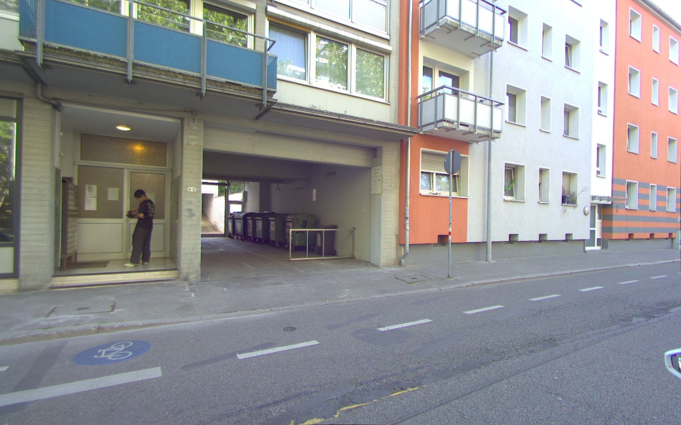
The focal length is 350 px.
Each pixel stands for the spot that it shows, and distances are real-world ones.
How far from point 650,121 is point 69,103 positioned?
25418 millimetres

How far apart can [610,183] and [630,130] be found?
3.74m

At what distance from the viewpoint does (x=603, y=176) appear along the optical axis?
16.6 metres

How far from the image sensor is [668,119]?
2024 cm

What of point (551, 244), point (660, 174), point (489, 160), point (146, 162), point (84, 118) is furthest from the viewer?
point (660, 174)

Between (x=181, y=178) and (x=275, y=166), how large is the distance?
6568mm

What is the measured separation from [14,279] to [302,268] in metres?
5.52

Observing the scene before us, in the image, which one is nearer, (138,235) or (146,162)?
(138,235)

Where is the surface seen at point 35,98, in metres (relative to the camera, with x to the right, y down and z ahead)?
(-5.47, -1.99, 6.21)

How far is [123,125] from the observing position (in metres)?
7.90

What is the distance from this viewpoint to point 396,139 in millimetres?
10307

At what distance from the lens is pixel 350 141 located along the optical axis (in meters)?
9.75

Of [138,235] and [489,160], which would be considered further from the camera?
[489,160]

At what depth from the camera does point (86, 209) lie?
860 cm

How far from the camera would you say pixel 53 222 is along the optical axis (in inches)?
267

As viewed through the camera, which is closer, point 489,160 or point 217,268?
point 217,268

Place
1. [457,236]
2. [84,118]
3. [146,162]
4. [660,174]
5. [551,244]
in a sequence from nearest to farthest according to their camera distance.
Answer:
[84,118], [146,162], [457,236], [551,244], [660,174]

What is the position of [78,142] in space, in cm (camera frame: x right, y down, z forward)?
(-646, -170, 852)

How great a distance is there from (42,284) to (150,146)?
421 centimetres

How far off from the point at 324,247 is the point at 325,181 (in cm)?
255

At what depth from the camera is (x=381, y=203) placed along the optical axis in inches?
397

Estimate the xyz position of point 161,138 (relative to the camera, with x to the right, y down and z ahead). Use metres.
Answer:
(-4.89, -1.99, 9.40)

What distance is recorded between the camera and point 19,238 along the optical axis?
20.0ft
